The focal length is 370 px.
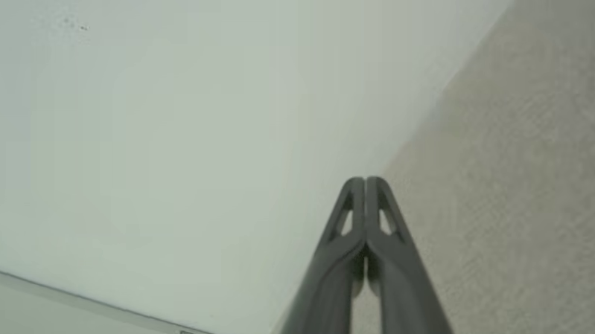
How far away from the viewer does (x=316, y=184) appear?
72.4 cm

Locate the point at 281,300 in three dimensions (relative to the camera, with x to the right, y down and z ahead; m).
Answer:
(-0.040, 0.350, 0.972)

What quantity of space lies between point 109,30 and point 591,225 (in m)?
0.68

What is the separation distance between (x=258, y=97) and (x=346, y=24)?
19.5cm

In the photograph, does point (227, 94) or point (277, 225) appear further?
point (277, 225)

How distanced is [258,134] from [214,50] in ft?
0.52

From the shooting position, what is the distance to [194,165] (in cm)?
75.0

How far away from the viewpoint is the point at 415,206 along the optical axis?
0.33 meters

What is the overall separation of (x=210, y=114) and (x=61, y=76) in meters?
0.26

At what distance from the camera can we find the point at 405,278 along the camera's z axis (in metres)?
0.07

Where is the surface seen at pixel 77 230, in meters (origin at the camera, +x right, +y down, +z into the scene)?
(-0.500, 0.146, 0.923)

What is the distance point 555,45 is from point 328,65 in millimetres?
388

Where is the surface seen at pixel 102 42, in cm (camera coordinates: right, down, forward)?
(-30.8, -20.0, 63.5)

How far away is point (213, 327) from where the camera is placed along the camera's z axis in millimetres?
1106

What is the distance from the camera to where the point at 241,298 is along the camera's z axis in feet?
3.27

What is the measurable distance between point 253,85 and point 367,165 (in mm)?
246

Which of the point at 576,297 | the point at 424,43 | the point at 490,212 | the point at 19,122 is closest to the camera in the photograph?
the point at 576,297

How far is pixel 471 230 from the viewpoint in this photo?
23.3 centimetres

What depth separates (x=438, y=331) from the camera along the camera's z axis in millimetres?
56

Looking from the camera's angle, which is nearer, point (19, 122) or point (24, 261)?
point (19, 122)

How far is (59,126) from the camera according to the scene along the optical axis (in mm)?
751

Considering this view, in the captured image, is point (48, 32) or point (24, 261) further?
point (24, 261)

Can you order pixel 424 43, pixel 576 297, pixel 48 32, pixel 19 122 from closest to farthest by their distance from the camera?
pixel 576 297 → pixel 424 43 → pixel 48 32 → pixel 19 122
